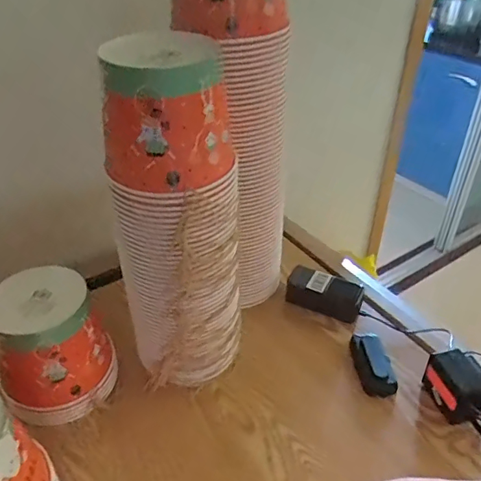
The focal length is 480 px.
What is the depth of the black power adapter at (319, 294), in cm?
83.6
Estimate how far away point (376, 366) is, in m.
0.737
